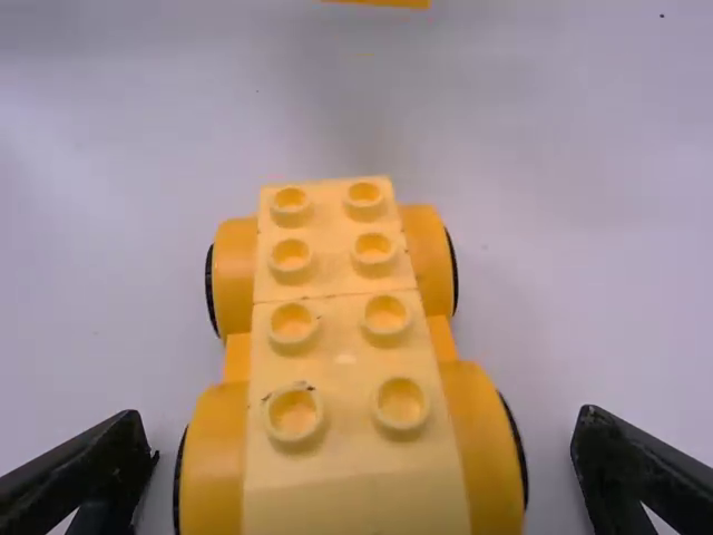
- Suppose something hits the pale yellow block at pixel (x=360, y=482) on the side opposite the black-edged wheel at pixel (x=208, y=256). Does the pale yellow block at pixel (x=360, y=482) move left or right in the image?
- left
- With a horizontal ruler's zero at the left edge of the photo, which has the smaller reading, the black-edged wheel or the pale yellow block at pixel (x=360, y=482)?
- the black-edged wheel
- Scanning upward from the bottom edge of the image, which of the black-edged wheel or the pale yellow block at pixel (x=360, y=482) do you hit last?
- the black-edged wheel
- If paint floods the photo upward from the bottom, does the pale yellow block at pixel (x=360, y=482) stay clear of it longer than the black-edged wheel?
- no
